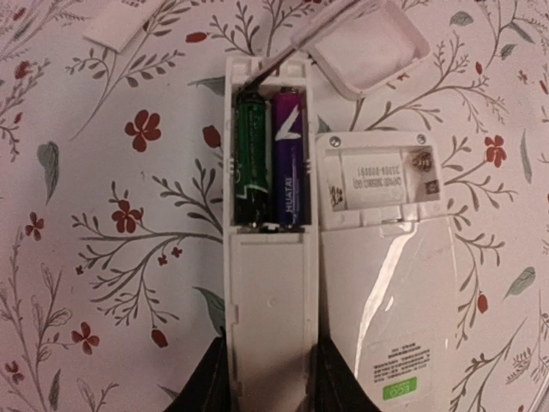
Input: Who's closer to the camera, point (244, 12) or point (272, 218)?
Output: point (272, 218)
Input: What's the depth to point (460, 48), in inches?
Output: approximately 4.9 inches
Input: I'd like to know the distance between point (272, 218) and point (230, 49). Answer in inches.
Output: approximately 3.1 inches
